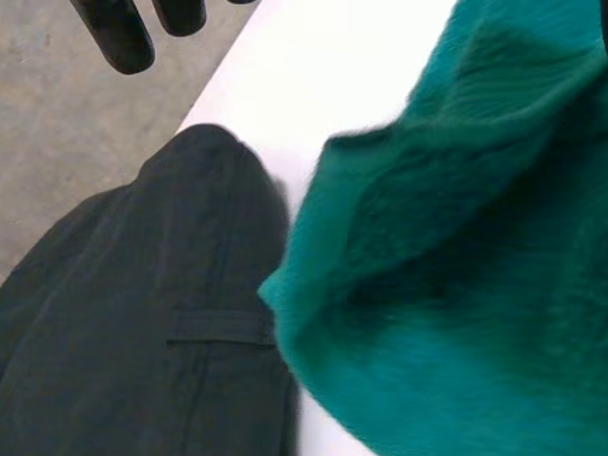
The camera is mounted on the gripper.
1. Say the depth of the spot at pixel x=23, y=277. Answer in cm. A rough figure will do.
44
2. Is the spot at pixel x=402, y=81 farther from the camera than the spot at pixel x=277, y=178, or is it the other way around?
spot at pixel x=277, y=178
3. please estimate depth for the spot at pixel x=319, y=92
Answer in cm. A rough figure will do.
34
